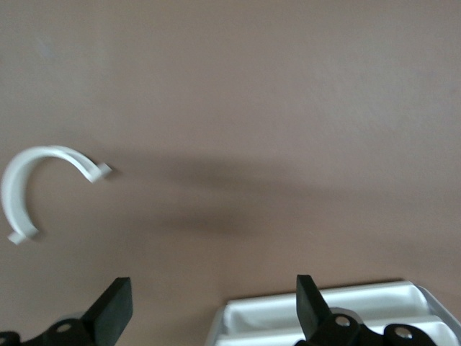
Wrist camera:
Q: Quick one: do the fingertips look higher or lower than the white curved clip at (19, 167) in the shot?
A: lower
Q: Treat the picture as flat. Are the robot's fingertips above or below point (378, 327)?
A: above
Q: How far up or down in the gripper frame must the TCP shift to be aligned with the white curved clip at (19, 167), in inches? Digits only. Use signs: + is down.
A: -2.1
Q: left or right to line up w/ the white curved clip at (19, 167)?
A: left
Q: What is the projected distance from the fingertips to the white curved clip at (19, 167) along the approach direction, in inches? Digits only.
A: 10.1
